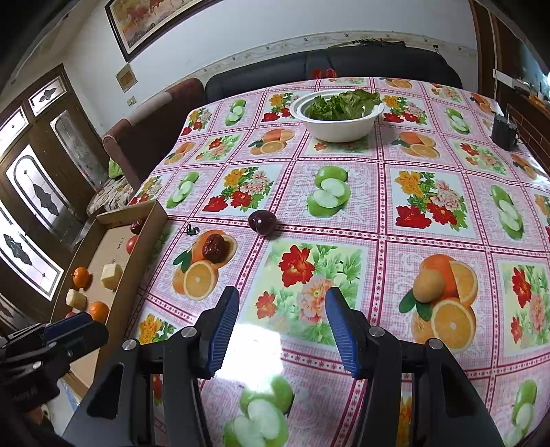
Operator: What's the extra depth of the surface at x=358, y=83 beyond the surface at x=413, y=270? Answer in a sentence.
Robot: The depth offset of the surface at x=358, y=83 relative to the surface at x=413, y=270 is 0.194 m.
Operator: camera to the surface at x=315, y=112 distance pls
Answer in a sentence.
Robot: Relative to the camera, the surface at x=315, y=112 sits at a depth of 0.280 m.
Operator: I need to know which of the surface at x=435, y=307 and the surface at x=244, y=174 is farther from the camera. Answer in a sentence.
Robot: When the surface at x=435, y=307 and the surface at x=244, y=174 are compared by camera distance, the farther is the surface at x=244, y=174.
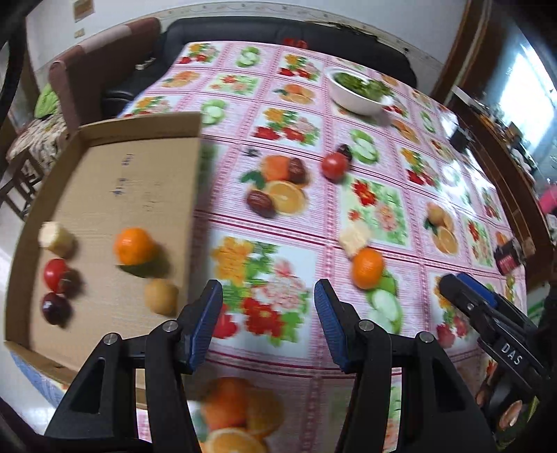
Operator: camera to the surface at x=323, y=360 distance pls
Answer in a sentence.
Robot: Relative to the camera, the surface at x=323, y=360 sits at a depth of 0.145 m.
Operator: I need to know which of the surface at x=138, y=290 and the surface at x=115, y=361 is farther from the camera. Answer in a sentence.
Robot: When the surface at x=138, y=290 and the surface at x=115, y=361 are compared by camera distance, the farther is the surface at x=138, y=290.
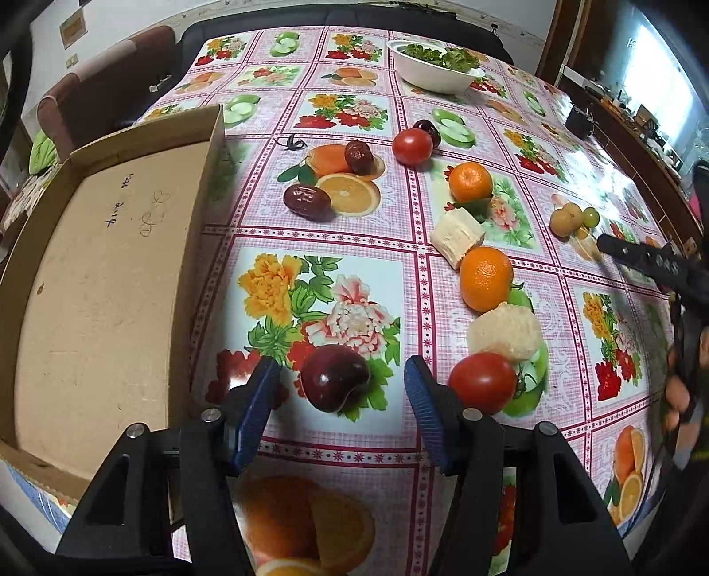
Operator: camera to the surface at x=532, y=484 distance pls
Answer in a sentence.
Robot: Relative to the camera, the surface at x=532, y=484 sits at a depth of 0.046 m.
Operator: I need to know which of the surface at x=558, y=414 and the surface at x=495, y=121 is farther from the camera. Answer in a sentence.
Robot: When the surface at x=558, y=414 and the surface at x=495, y=121 are compared by camera distance, the farther is the surface at x=495, y=121.
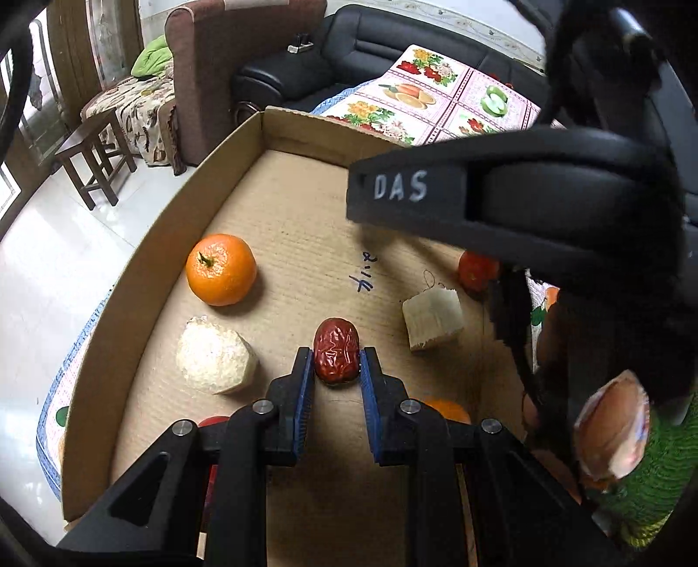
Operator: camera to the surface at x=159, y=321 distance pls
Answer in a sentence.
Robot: Relative to the camera, the surface at x=159, y=321 sits at a depth of 0.123 m.
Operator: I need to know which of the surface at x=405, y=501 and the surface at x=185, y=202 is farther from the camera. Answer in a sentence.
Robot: When the surface at x=405, y=501 and the surface at x=185, y=202 are compared by camera distance, the farther is the surface at x=185, y=202.
